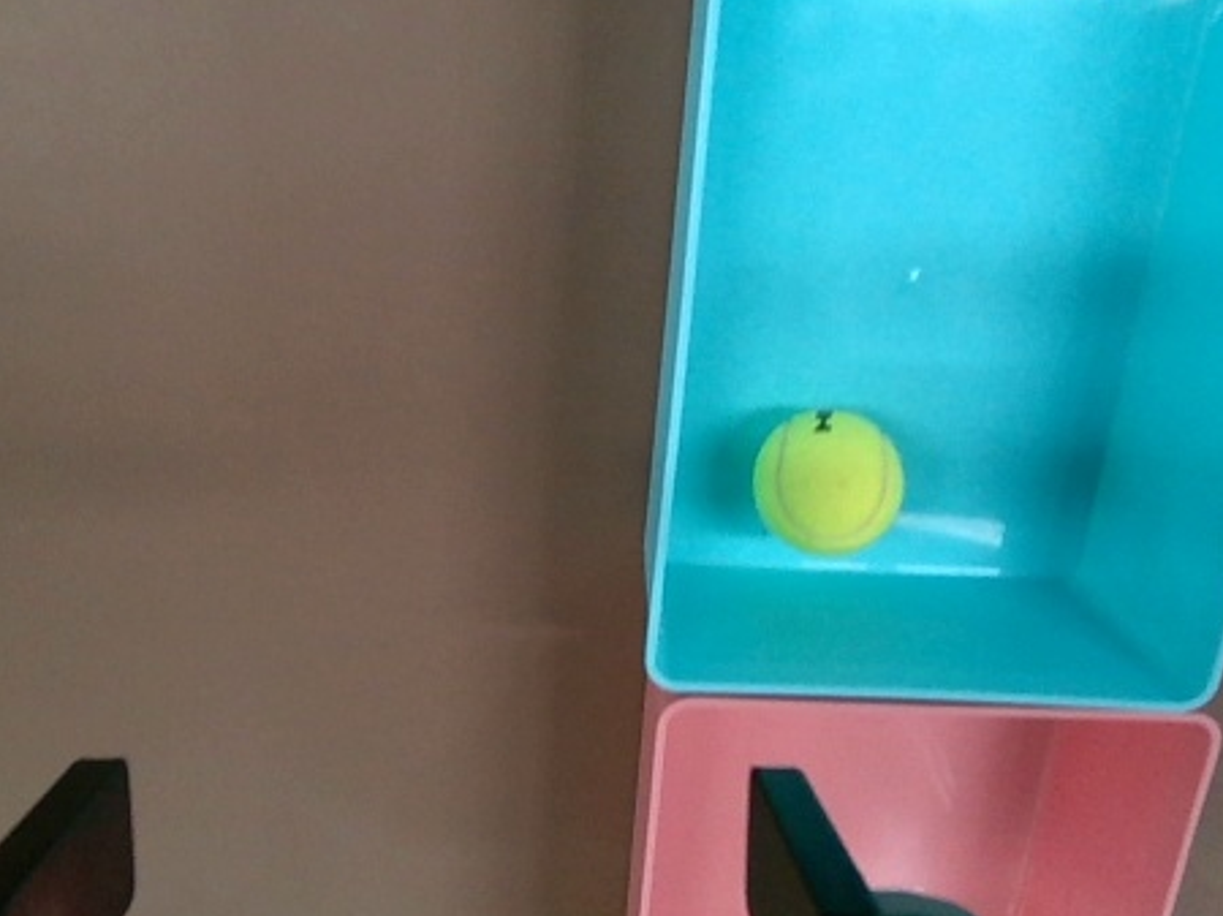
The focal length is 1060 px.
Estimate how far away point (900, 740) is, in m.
0.559
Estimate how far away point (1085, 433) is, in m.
0.507
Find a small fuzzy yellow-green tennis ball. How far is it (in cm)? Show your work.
Position in the image: (827, 471)
Opposite edges: (754, 482), (903, 482)
Size in the image = 903 - 754 = 149 px
Real size ≈ 6.4 cm
Distance from the camera = focal length · real size / size in the image = 1060 · 6.4 / 149 = 45.5 cm
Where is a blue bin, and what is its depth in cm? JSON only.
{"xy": [1028, 164], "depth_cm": 46.8}
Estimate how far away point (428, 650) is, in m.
0.541
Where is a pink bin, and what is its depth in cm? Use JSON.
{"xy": [1050, 822], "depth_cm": 56.1}
